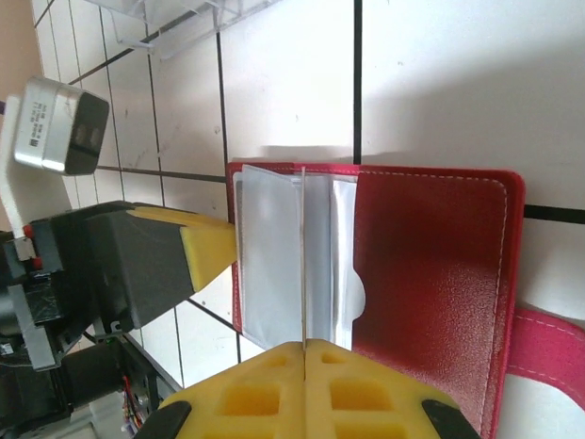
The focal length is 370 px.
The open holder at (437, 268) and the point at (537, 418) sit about 55 mm from each other.
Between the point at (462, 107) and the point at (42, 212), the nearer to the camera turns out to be the point at (462, 107).
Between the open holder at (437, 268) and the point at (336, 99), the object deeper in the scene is the point at (336, 99).
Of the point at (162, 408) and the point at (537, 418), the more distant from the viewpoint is the point at (537, 418).
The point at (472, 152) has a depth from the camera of 117 mm.
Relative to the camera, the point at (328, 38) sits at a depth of 152 mm.
